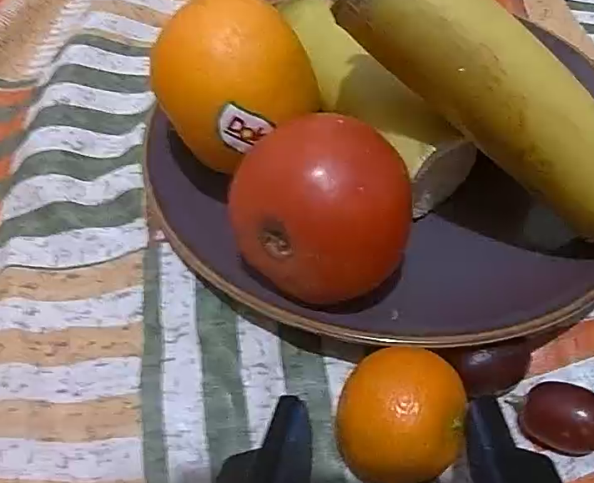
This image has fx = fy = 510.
[request] Tell me how much more distant point (28, 157) is than the sticker at (244, 128). Tell me briefly.
[reply] 45 mm.
[request] Estimate depth: the small orange at (403, 415). Tell me briefly.
[reply] Maybe 104 mm.
[request] Can you tell how far point (150, 147) is from the camera? Tell me briefly.
[reply] The camera is 176 mm from point (150, 147).
[request] Is point (322, 173) nearer the camera than point (472, 190) is? Answer yes or no.
[reply] yes
[request] I'm wondering how far the sticker at (244, 128) is from point (150, 147). Tell me briefly.
[reply] It comes to 50 mm.
[request] In this picture, how far from the camera is point (442, 45)? Tell me briefly.
[reply] About 121 mm.
[request] Can you tell how far point (137, 266) is from the camera? Tell me briefly.
[reply] Point (137, 266) sits about 162 mm away.
